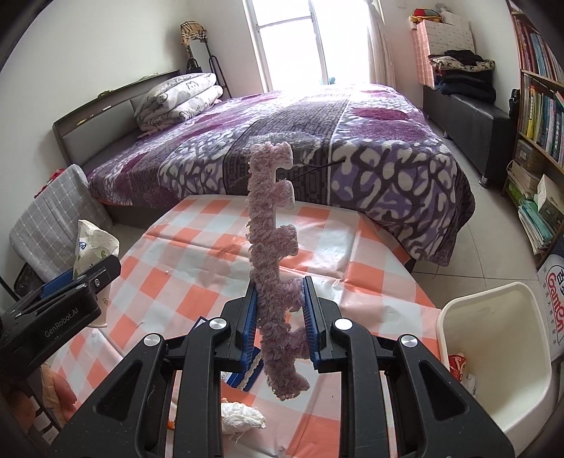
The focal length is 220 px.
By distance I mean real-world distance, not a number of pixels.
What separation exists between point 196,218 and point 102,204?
3.605 ft

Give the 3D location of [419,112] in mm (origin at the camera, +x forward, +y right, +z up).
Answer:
(565, 478, 409)

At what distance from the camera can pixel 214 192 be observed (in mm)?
562

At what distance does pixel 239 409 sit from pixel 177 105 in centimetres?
178.2

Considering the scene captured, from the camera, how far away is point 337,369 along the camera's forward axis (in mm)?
65

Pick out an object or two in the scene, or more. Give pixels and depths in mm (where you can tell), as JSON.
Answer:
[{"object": "bookshelf", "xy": [539, 123]}, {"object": "crumpled white tissue", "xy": [239, 415]}, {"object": "fuzzy purple strip", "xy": [271, 247], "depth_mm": 111}, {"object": "purple cover", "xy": [317, 148], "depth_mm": 423}, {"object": "white bin", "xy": [493, 352]}, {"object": "dark bench", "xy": [472, 119]}]

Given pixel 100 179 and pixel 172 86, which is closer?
pixel 100 179

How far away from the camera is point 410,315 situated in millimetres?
224

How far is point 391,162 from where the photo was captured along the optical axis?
0.364 meters

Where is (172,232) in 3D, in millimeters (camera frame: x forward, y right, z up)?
(423, -233, -6)

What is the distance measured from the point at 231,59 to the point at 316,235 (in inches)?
106.39

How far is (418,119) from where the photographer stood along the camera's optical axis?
1.637 feet

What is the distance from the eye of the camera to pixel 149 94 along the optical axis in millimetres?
1172

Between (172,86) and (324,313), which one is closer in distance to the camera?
(324,313)

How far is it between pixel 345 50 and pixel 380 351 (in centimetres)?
257.9

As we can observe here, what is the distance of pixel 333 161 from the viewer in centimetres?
41.1

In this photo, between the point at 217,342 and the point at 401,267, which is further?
the point at 401,267

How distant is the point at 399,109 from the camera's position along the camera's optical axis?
58.9 cm
